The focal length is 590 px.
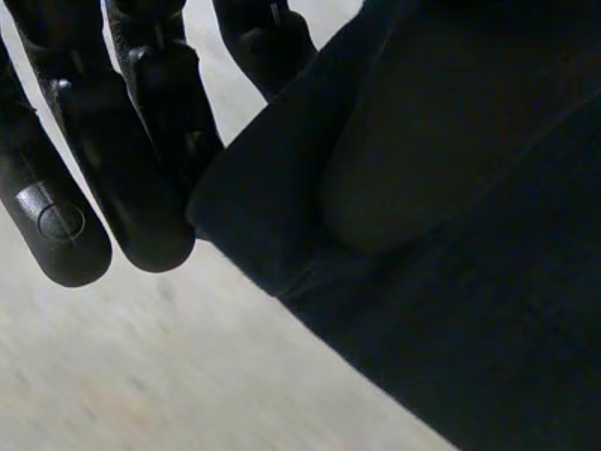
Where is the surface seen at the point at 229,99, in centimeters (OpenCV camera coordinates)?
(-7.4, -12.8, 61.1)

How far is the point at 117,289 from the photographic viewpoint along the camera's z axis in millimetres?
588

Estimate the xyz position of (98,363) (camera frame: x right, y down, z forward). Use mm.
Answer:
(-205, 140, 573)

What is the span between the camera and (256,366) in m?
0.558

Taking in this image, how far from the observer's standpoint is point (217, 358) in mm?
563

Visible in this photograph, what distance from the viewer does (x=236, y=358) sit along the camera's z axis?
56.2 cm

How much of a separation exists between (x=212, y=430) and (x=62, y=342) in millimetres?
183

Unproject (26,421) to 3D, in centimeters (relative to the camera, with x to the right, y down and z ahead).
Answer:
(-28.2, 20.2, 56.5)

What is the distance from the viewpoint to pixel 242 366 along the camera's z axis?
1.834ft

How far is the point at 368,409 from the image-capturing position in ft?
1.767

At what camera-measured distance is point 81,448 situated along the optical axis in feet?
1.819

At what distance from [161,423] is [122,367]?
69mm

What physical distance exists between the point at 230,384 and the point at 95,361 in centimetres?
14.3

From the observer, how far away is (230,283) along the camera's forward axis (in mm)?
579

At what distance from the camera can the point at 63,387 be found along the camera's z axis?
22.44 inches

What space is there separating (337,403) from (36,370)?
0.310 m
